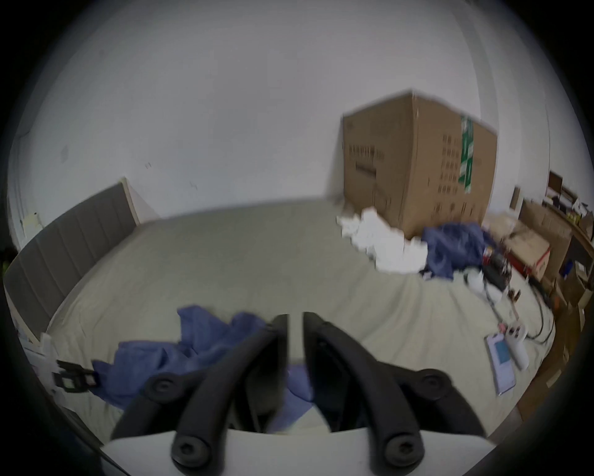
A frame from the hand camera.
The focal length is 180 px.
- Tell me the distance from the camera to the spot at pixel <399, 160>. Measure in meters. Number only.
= 0.433
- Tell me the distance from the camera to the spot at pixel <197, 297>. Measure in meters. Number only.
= 0.380
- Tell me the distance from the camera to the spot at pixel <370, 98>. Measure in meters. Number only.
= 0.758
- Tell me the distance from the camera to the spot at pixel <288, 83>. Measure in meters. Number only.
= 0.711
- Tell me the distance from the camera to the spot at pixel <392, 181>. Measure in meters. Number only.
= 0.496
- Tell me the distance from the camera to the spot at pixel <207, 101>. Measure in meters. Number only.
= 0.710
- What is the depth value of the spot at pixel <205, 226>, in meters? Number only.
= 0.752
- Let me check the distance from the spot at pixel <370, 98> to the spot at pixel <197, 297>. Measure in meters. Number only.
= 1.240
